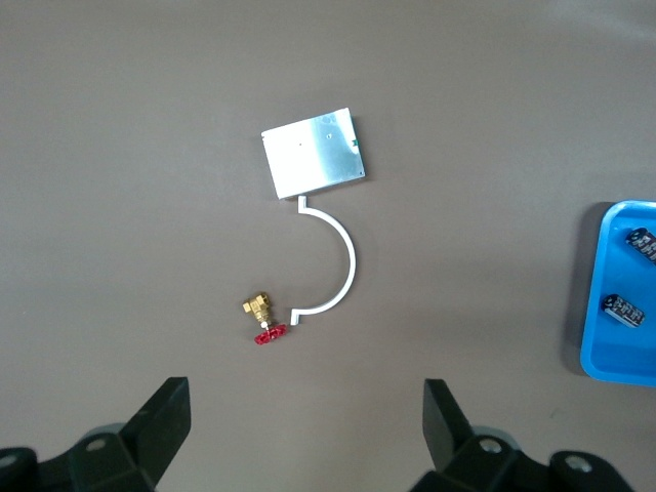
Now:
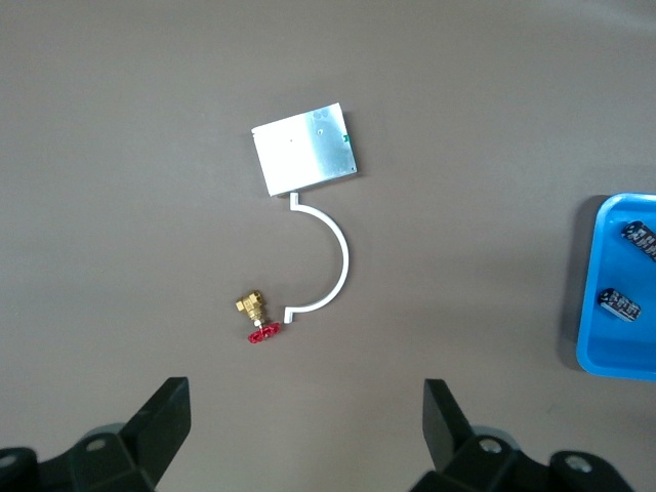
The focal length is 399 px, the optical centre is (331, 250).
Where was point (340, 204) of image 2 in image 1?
[348, 208]
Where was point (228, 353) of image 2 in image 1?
[234, 353]
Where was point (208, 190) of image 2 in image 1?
[217, 192]
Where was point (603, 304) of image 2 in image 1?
[607, 310]
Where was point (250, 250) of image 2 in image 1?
[258, 252]
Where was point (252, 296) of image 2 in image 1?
[259, 298]
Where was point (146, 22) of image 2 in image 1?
[158, 25]
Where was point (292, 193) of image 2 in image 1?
[300, 196]
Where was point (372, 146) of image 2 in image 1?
[380, 150]
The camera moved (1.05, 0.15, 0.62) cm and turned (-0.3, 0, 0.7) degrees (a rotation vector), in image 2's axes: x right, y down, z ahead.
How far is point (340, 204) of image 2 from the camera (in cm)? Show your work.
Same point in image 1: (348, 208)
Lens distortion: small
Corrected for the turn = (348, 208) rotated by (0.3, 0, -0.7) degrees = (347, 206)
Shift in x = 347 - 340 = 7 px, too small to triangulate
Depth ≈ 60.1 cm
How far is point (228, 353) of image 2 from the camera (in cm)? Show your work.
Same point in image 1: (234, 353)
Lens distortion: small
Corrected for the turn = (234, 353) rotated by (0.3, 0, -0.7) degrees = (235, 352)
Shift in x = 235 - 228 = 7 px, too small to triangulate
Depth ≈ 64.2 cm
